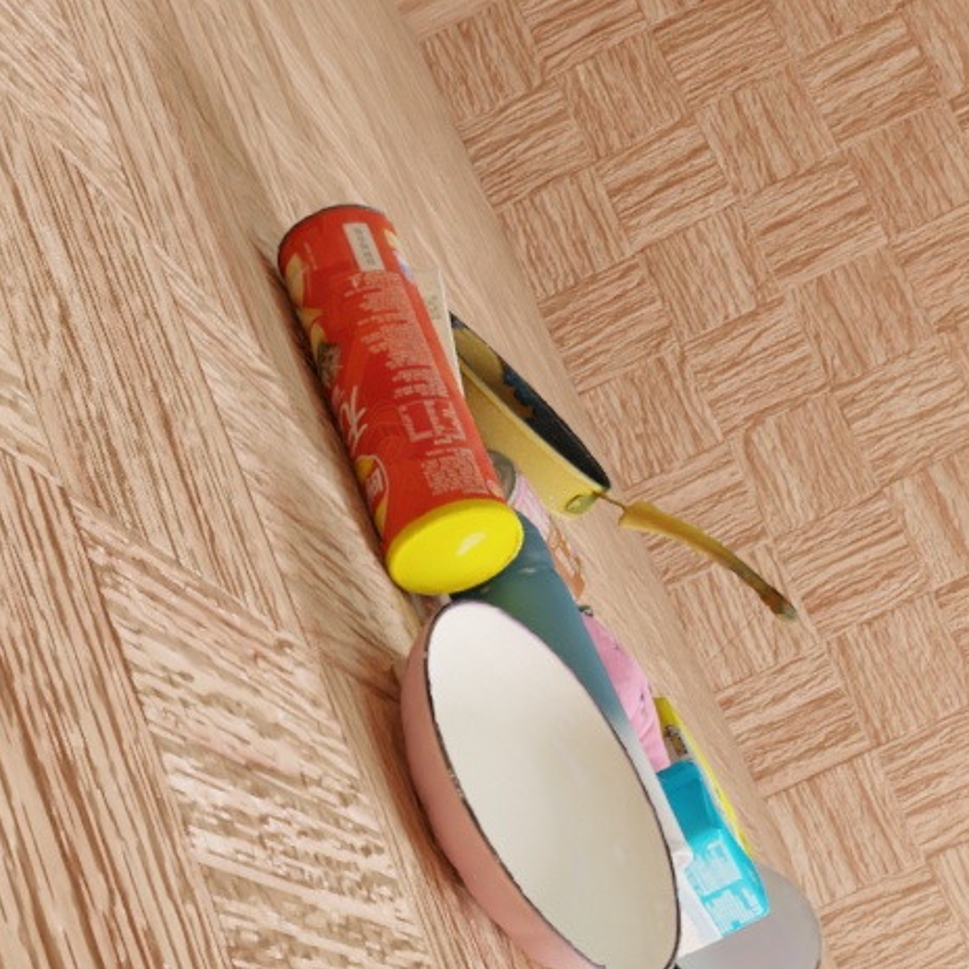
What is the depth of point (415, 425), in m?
0.98
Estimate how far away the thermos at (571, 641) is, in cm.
102.3
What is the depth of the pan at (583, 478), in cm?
134.8
